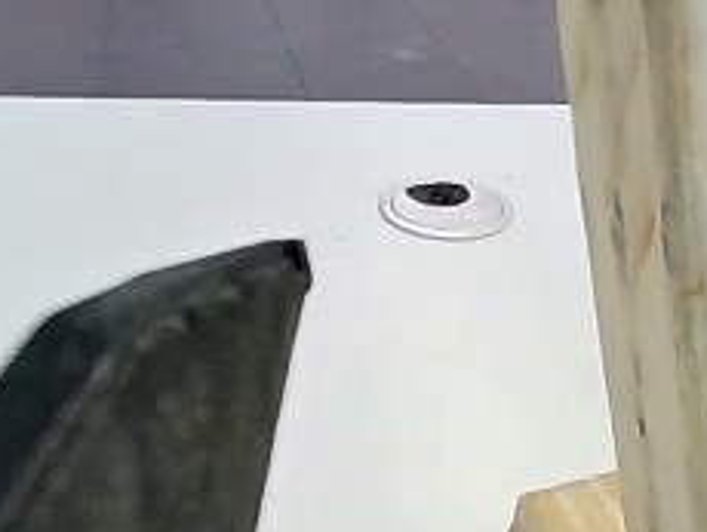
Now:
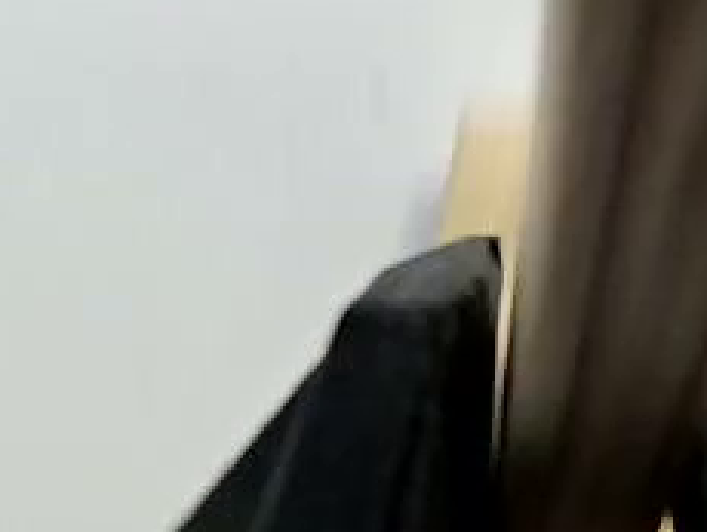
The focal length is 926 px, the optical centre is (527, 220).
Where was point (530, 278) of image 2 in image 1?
moved
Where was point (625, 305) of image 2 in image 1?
moved
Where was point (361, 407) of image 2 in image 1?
on the gripper
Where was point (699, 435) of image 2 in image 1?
on the gripper
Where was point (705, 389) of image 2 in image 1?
on the gripper
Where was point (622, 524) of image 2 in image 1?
on the gripper
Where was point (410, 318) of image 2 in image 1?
on the gripper
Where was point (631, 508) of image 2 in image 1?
on the gripper
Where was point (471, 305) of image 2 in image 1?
on the gripper
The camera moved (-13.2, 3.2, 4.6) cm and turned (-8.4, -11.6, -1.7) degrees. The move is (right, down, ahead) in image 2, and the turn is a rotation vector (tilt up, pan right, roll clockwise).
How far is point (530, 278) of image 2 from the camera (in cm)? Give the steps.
In image 1: it moved, so can't triangulate
Estimated depth ≈ 6.0 cm
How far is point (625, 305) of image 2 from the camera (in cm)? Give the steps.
In image 1: it moved, so can't triangulate
Estimated depth ≈ 5.7 cm
